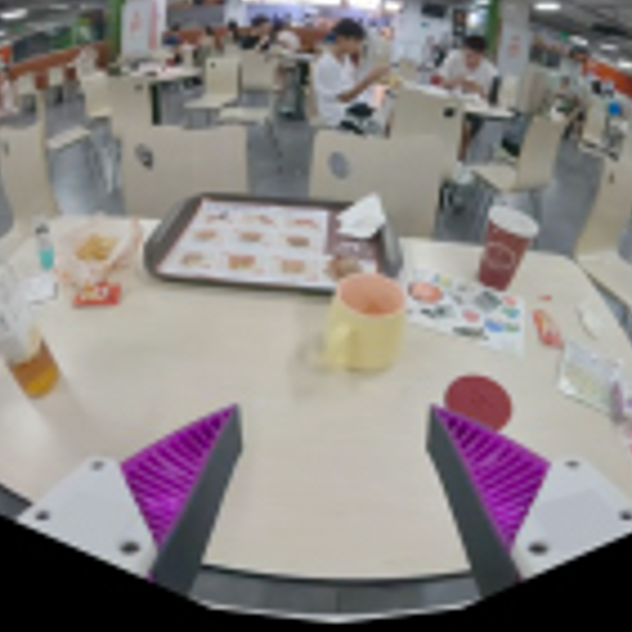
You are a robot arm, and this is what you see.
Q: Measured from the camera, is the orange-filled cup near (x=369, y=324) farther than the spot at pixel (x=293, y=571)?
A: yes
Q: How far is the spot at pixel (x=114, y=454) from the spot at pixel (x=73, y=199)?
A: ~315.1 cm
Q: Find the cluttered cream-coloured counter and give the pixel.
A: (x=284, y=374)
